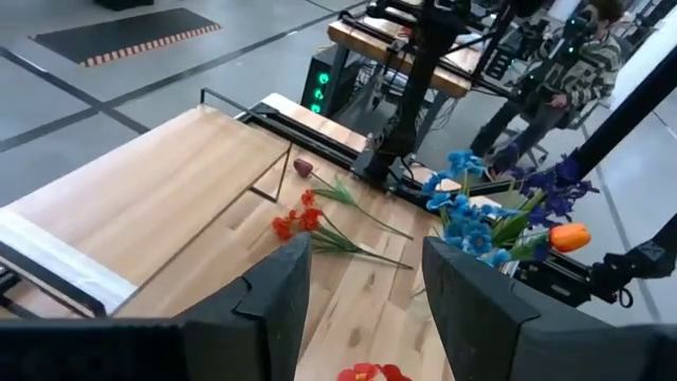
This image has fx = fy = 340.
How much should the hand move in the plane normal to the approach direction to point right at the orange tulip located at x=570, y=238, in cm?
It's 27.9 cm right and 14.5 cm down.
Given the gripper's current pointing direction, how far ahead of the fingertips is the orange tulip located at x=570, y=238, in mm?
About 288 mm, forward only.
